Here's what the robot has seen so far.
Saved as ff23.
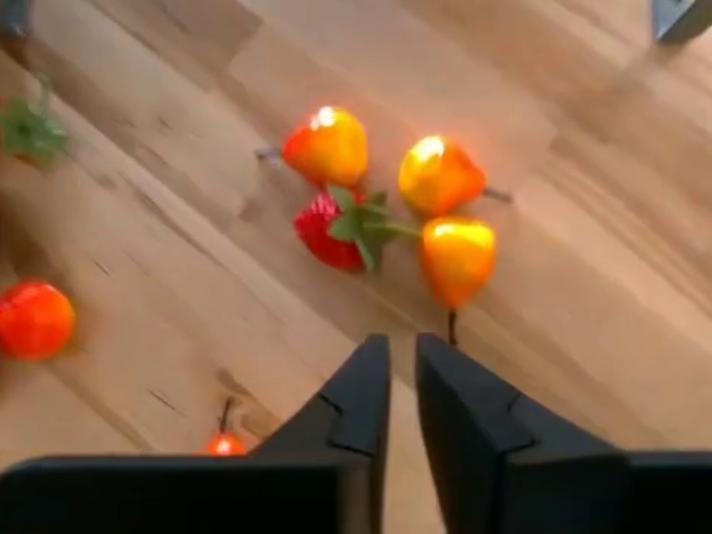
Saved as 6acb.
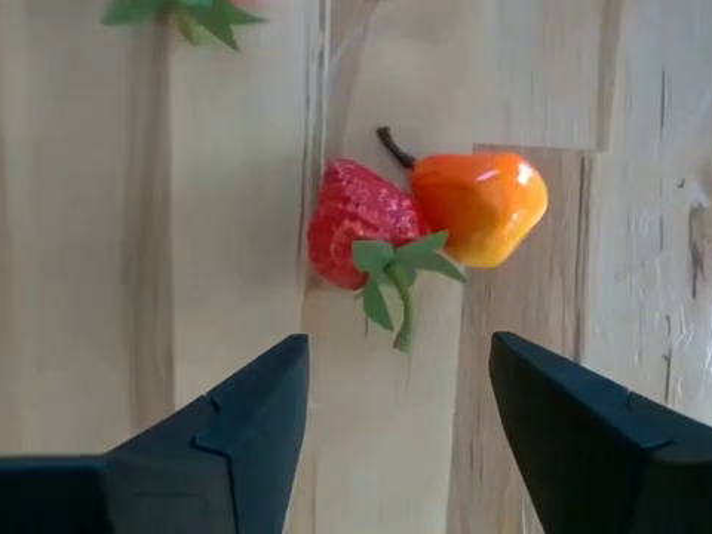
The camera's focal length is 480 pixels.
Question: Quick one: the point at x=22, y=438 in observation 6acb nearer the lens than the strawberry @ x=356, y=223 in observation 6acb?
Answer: no

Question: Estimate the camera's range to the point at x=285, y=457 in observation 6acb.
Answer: 3.3 inches

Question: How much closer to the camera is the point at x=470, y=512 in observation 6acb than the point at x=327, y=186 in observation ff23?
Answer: 1.2 inches

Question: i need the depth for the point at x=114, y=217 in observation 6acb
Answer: 5.3 inches

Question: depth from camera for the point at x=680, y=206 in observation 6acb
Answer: 6.0 inches

